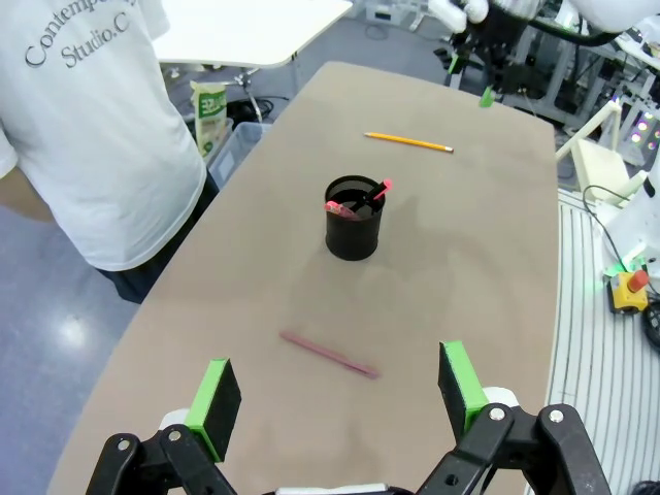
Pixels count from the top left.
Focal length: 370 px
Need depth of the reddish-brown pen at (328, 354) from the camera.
48.0 centimeters
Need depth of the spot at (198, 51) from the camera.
96.6 centimeters
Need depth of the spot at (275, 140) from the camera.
71.2 centimeters
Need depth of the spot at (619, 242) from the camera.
69.8 centimeters
